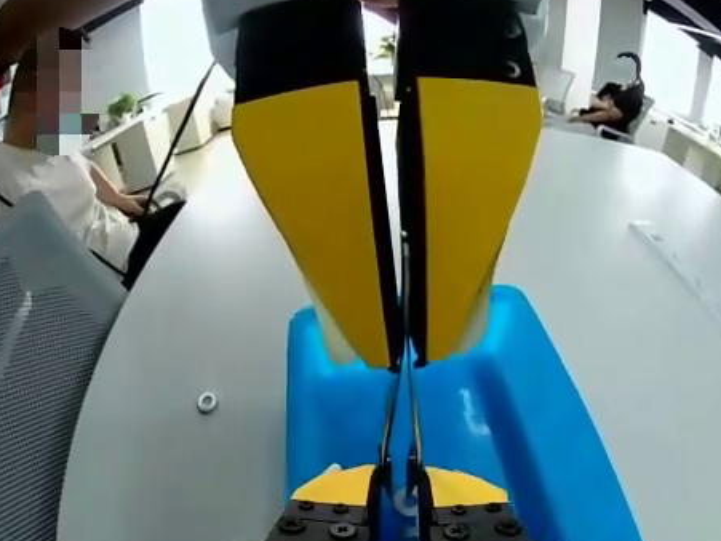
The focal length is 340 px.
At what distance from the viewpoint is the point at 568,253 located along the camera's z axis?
27.6 cm

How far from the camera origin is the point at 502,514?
62 millimetres

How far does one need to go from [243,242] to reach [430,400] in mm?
241

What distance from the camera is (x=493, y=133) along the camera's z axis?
0.046 metres

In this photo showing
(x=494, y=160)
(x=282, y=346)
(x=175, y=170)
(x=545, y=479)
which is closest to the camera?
(x=494, y=160)

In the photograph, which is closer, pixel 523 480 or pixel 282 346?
pixel 523 480

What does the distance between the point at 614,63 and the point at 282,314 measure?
440.1 centimetres

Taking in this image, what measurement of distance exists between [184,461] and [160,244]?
0.910 ft

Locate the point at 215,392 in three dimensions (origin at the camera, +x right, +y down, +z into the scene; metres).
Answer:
(-0.094, 0.073, 0.190)

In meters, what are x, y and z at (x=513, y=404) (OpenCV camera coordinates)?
(0.082, 0.071, 0.158)

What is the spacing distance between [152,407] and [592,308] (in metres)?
0.332

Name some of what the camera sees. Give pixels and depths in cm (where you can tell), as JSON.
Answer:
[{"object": "washer", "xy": [210, 399], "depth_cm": 18.6}, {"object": "tweezers", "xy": [416, 424]}]

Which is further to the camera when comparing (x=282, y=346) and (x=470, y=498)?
(x=282, y=346)

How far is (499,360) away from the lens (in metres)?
0.179

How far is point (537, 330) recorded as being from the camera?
0.144m

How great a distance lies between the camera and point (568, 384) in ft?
0.384

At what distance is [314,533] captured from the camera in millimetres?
60

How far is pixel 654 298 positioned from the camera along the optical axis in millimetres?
221
